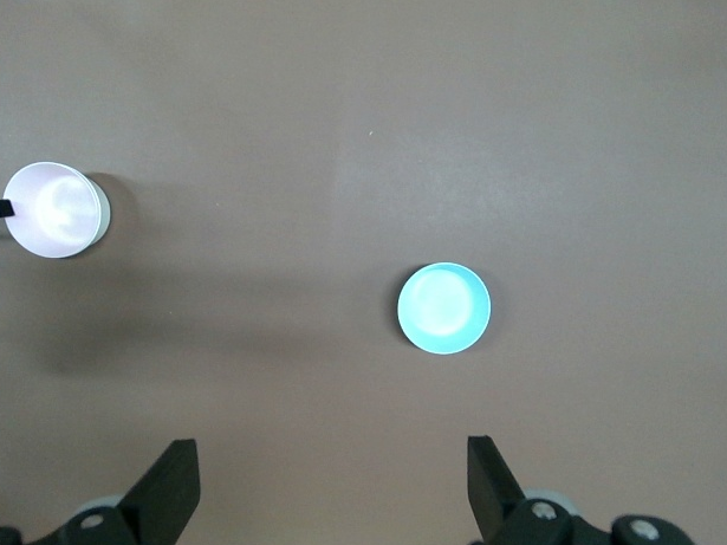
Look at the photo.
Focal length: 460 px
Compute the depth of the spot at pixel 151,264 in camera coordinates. roughly 24.9 in
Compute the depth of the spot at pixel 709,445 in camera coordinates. roughly 25.2 in
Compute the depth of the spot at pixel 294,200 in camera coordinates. roughly 24.4 in
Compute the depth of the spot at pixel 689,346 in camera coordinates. roughly 24.7 in
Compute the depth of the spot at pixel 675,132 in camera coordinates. roughly 23.7 in
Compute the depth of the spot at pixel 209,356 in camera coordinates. roughly 25.3 in
